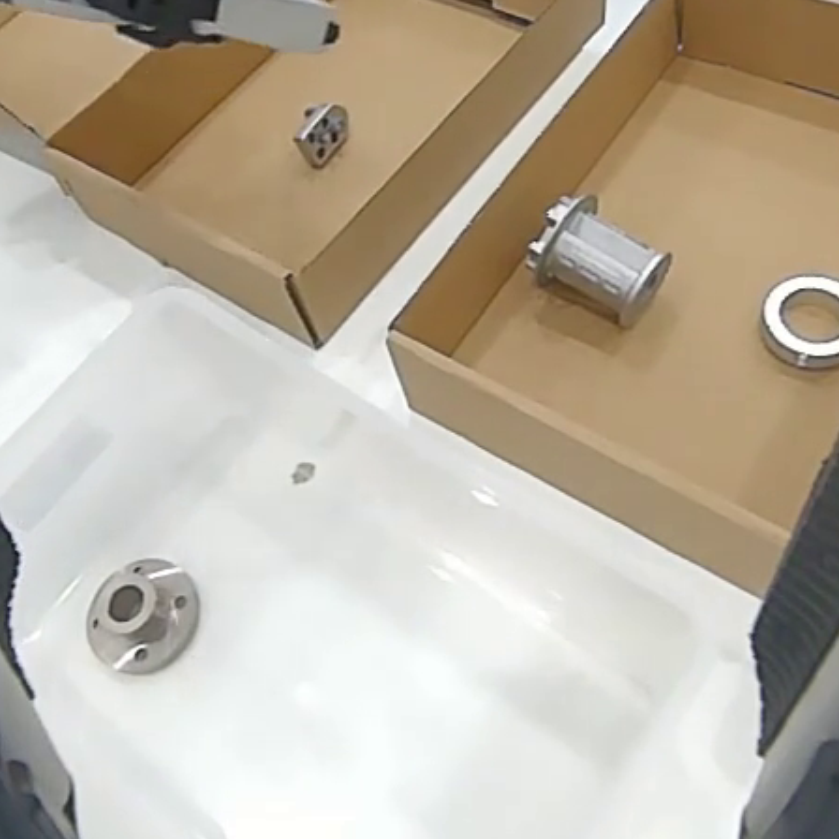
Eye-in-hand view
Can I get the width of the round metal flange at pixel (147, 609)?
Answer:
5.0 cm
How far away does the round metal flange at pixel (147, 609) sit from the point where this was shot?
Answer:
41.9 cm
